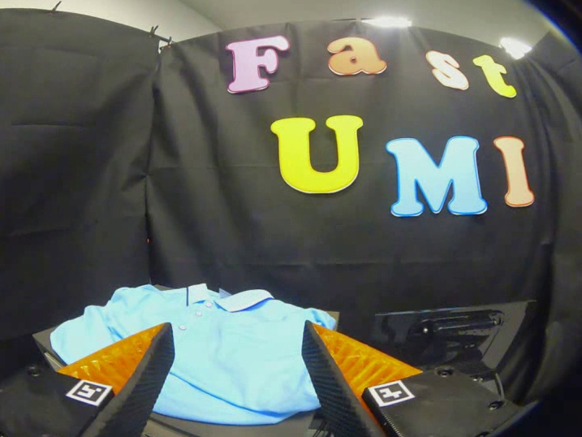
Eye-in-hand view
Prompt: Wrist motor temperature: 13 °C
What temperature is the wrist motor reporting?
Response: 13 °C

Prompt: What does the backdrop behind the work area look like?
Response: It is a black curtain-like cloth with colorful letters on it.

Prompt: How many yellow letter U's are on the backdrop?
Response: There is one yellow letter U.

Prompt: What is the distance between the camera and the surface at (287,280)?
Response: 92.7 cm

Prompt: What distance separates the spot at (454,330) from the light blue polo shirt at (226,354)?
Response: 37.8 cm

Prompt: Give me the depth of the spot at (454,330).
Response: 35.9 cm

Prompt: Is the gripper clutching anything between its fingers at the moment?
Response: No, its fingers are open.

Prompt: Pick the farther one: the light blue polo shirt at (226,354) or the surface at (286,112).
Response: the surface at (286,112)

